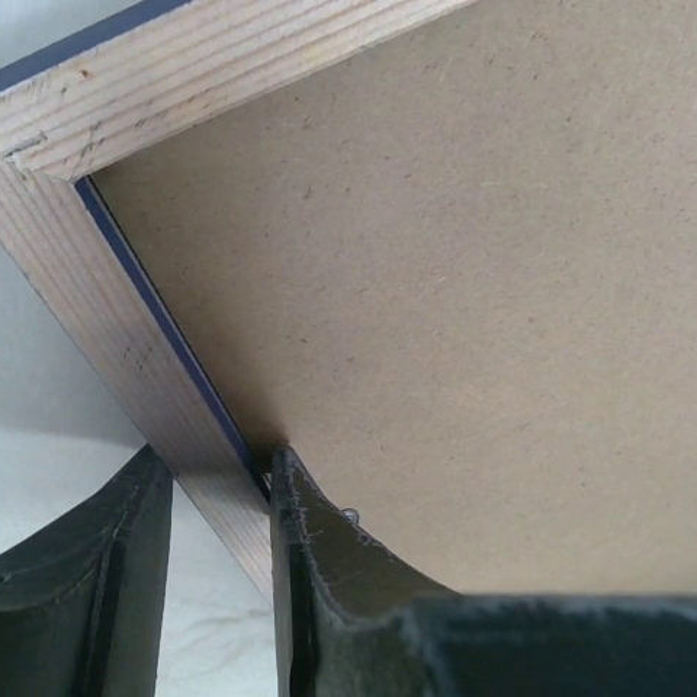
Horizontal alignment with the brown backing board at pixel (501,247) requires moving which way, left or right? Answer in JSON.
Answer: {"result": "right"}
